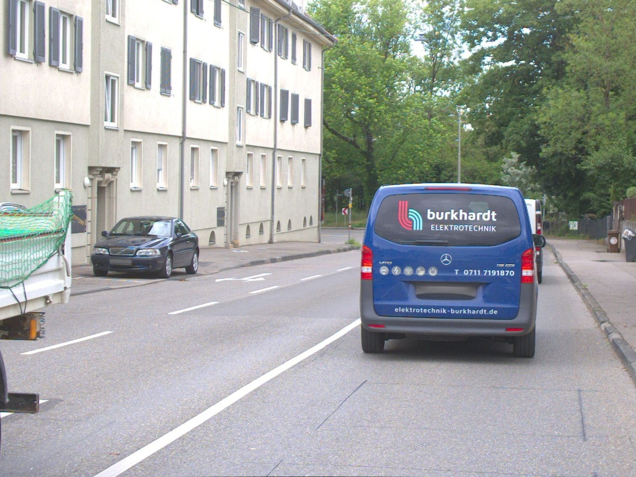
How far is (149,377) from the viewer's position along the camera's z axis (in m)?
12.4

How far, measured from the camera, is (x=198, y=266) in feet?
110

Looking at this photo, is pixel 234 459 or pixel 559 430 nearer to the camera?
pixel 234 459

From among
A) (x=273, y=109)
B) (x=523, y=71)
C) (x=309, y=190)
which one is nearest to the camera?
(x=273, y=109)

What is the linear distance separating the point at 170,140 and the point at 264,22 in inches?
577

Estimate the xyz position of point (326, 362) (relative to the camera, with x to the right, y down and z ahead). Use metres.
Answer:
(0.09, 1.26, 13.95)

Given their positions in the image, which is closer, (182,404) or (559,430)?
(559,430)

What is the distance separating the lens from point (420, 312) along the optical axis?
13580mm

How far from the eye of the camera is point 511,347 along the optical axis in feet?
47.2

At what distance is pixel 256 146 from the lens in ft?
181

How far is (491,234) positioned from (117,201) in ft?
82.5

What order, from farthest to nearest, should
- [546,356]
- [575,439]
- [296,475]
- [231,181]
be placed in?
[231,181]
[546,356]
[575,439]
[296,475]

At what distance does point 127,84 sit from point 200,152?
911 centimetres

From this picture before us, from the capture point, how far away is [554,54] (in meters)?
78.6

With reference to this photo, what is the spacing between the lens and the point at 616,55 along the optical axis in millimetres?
62122

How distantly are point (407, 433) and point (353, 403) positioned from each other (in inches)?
56.2

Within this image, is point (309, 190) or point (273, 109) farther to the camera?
point (309, 190)

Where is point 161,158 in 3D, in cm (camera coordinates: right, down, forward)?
(-476, -244, 4146)

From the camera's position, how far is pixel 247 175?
5329 cm

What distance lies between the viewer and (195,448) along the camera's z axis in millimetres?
8803

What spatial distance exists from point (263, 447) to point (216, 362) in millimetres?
4903

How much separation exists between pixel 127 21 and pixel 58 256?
30.1 meters

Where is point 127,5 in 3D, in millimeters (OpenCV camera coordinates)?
(-5225, -6323, 37153)
